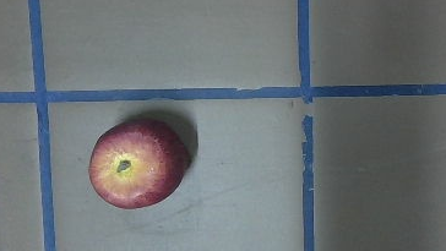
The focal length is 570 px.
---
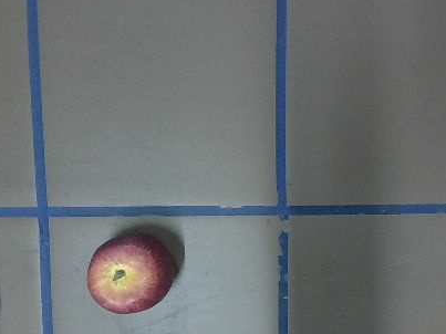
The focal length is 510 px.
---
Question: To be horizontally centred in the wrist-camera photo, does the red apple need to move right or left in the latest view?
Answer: Right

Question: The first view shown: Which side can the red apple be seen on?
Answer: Left

